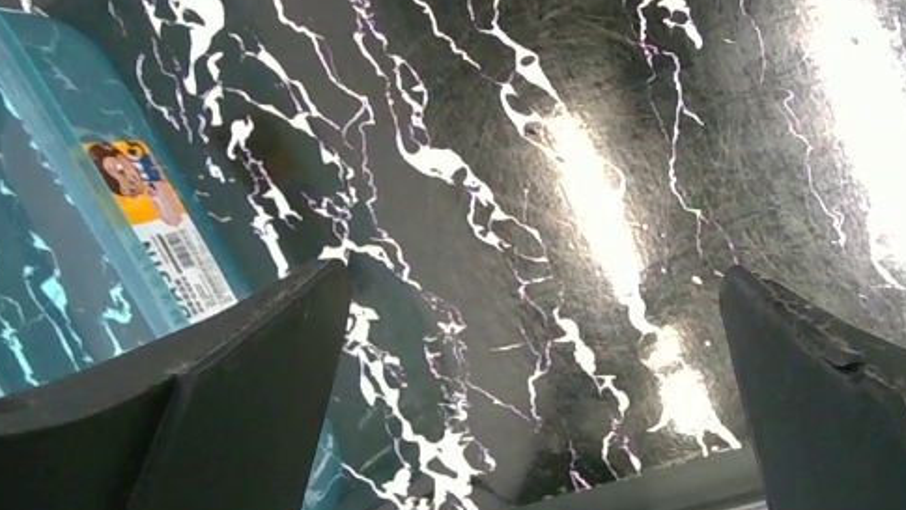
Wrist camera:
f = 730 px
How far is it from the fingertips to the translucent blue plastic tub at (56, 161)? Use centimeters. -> approximately 23.4 cm
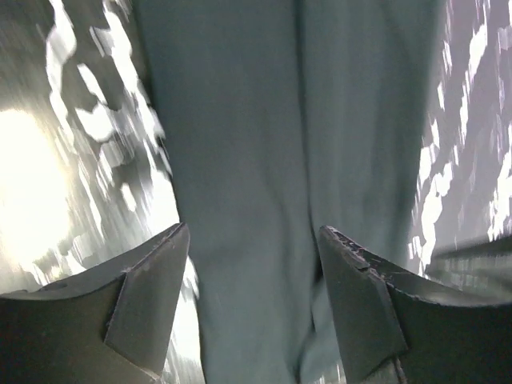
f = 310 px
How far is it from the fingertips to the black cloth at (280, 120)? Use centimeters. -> approximately 10.5 cm
